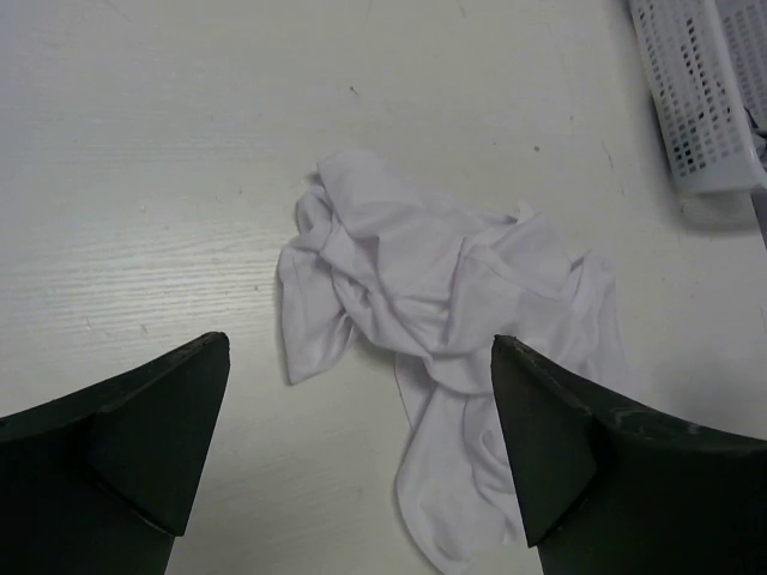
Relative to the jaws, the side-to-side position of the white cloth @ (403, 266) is 2.5 cm right.
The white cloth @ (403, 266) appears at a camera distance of 33.6 cm.
